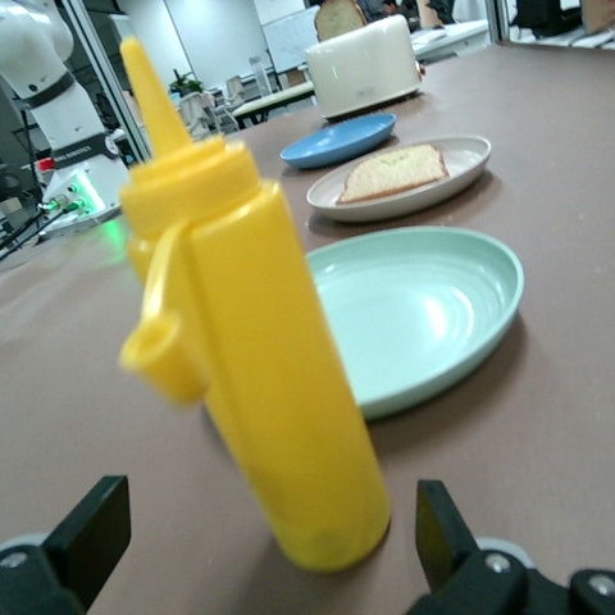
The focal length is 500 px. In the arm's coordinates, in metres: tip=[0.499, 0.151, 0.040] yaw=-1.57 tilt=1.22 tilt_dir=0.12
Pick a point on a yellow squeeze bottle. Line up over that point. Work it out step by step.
Yellow squeeze bottle: at (232, 332)
Going straight down, the gripper lands at: (278, 490)
Error right in the picture ≈ 0.012 m (measured in the arm's xy plane; from this camera angle, the point appears left of the landing spot)
Error up in the picture ≈ -0.008 m (measured in the arm's xy plane; from this camera angle, the point appears above the landing spot)
Picture right, in the arm's axes = (cos(yaw), sin(yaw)) = (cos(-1.57), sin(-1.57)) = (0.001, -1.000)
Picture up, in the arm's axes = (-sin(yaw), cos(yaw)) = (1.000, 0.001)
Move = error right × picture right + error up × picture up = 0.012 × (0.001, -1.000) + (-0.008) × (1.000, 0.001) = (-0.008, -0.012) m
Target = tip + move = (0.499, 0.151) + (-0.008, -0.012) = (0.491, 0.139) m
Distance to move = √((-0.008)² + (-0.012)²) = 0.014 m
Lined up already (within 0.02 m)? 0.014 < 0.02, so yes
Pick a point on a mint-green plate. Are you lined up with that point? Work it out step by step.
Mint-green plate: at (419, 300)
Going straight down, the gripper lands at: (278, 490)
Error right in the picture ≈ 0.075 m
Error up in the picture ≈ 0.168 m
Picture right, in the arm's axes = (cos(yaw), sin(yaw)) = (cos(-1.57), sin(-1.57)) = (0.001, -1.000)
Picture up, in the arm's axes = (-sin(yaw), cos(yaw)) = (1.000, 0.001)
Move = error right × picture right + error up × picture up = 0.075 × (0.001, -1.000) + 0.168 × (1.000, 0.001) = (0.168, -0.075) m
Target = tip + move = (0.499, 0.151) + (0.168, -0.075) = (0.667, 0.076) m
Distance to move = √(0.168² + (-0.075)²) = 0.184 m
Lined up (within 0.02 m)? 0.184 ≥ 0.02, so no
